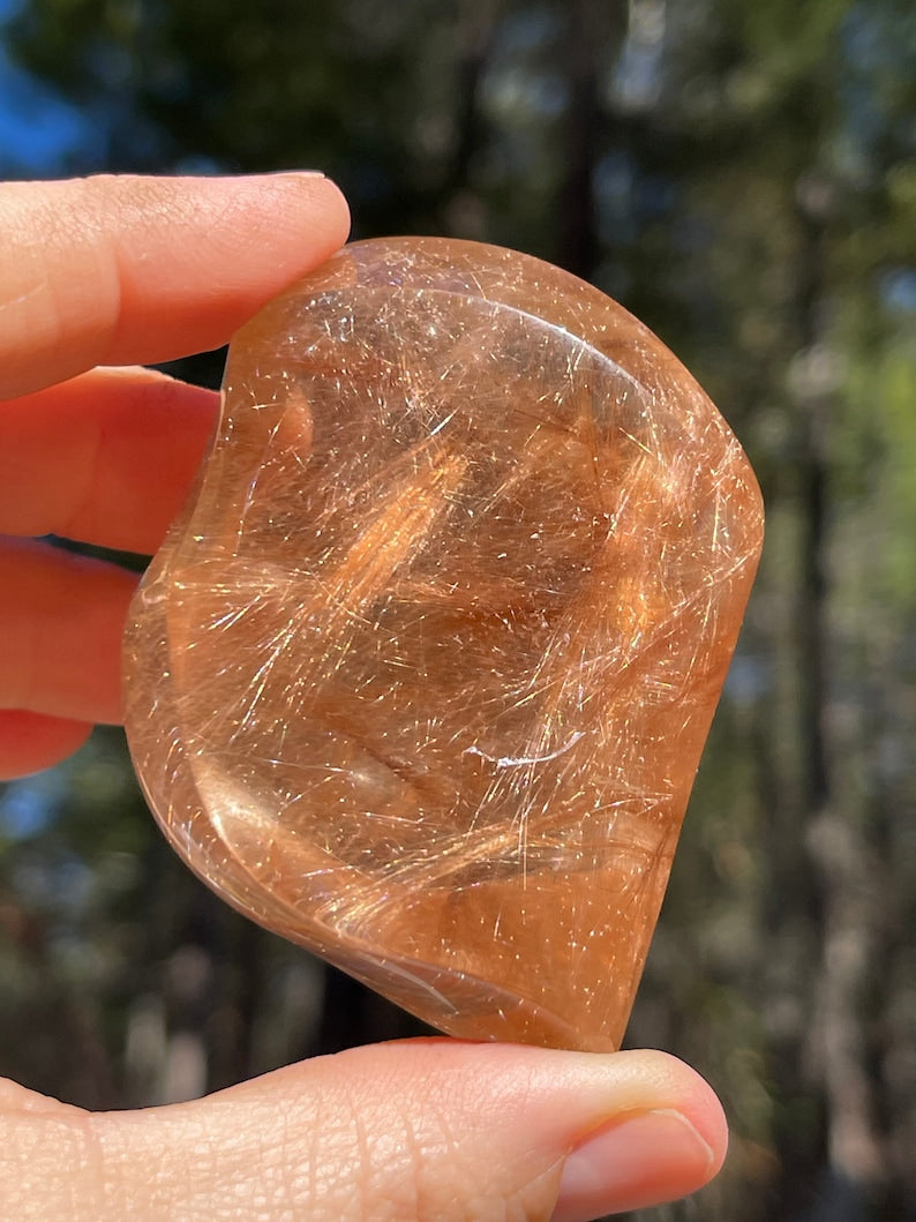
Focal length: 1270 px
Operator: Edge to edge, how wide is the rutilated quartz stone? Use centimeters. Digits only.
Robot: 4.8
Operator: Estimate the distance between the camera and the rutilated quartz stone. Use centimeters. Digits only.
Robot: 10.2
